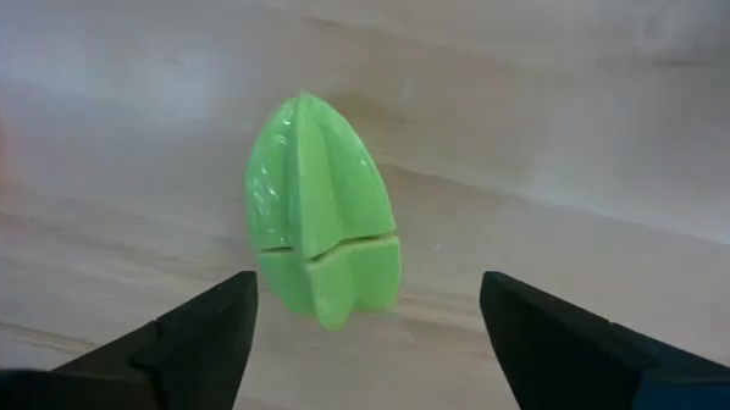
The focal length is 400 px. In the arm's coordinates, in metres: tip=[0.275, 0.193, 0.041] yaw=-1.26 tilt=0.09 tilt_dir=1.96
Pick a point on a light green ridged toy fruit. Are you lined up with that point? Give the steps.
Light green ridged toy fruit: pixel (320, 220)
Going straight down, the gripper lands at: (379, 264)
Error right in the image ≈ -0.018 m
Error up in the image ≈ 0.016 m
Image right, in the arm's axes = (cos(yaw), sin(yaw)) = (cos(-1.26), sin(-1.26)) = (0.306, -0.952)
Image up, in the arm's axes = (-sin(yaw), cos(yaw)) = (0.952, 0.306)
Move = error right × image right + error up × image up = -0.018 × (0.306, -0.952) + 0.016 × (0.952, 0.306) = (0.010, 0.022) m
Target = tip + move = (0.275, 0.193) + (0.010, 0.022) = (0.285, 0.215) m
Length of the move = √(0.010² + 0.022²) = 0.024 m
Lined up (within 0.02 m)? 0.024 ≥ 0.02, so no
